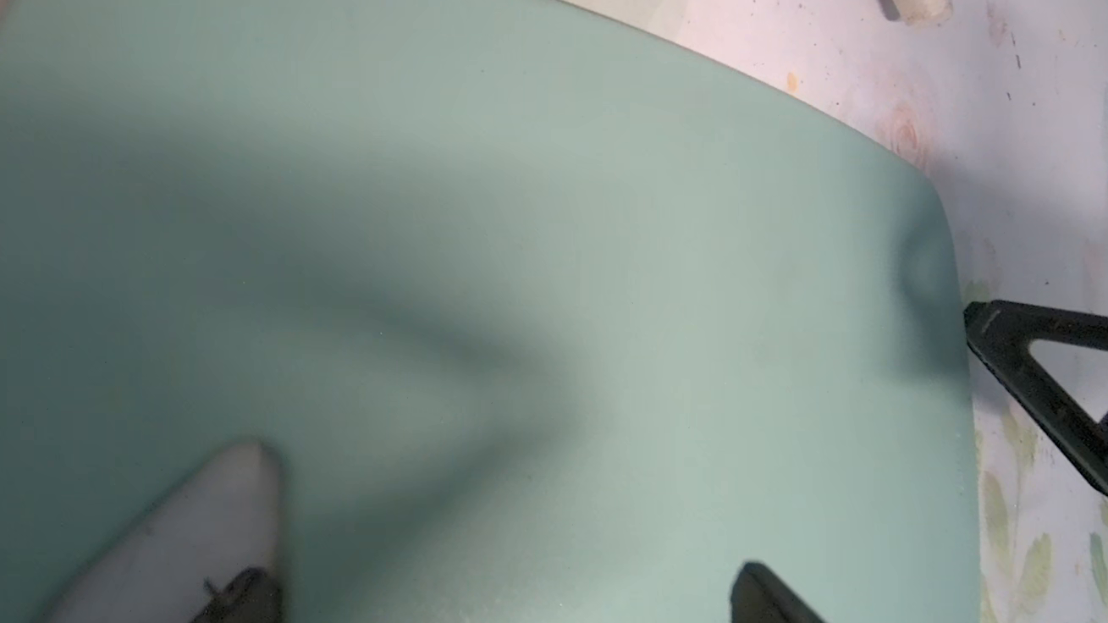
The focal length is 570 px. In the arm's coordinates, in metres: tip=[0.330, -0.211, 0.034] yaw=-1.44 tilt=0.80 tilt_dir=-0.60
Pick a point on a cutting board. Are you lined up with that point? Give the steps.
Cutting board: at (499, 149)
Where the gripper would land if lowered straight down: (456, 525)
Error right in the image ~ 0.013 m
Error up in the image ~ 0.071 m
Image right, in the arm's axes = (cos(yaw), sin(yaw)) = (cos(-1.44), sin(-1.44)) = (0.130, -0.991)
Image up, in the arm's axes = (-sin(yaw), cos(yaw)) = (0.991, 0.130)
Move = error right * image right + error up * image up = 0.013 * (0.130, -0.991) + 0.071 * (0.991, 0.130) = (0.072, -0.004) m
Goal = tip + move = (0.330, -0.211) + (0.072, -0.004) = (0.402, -0.215) m
Distance to move = sqrt(0.072**2 + (-0.004)**2) = 0.072 m
Lined up (within 0.02 m)? 0.072 >= 0.02, so no
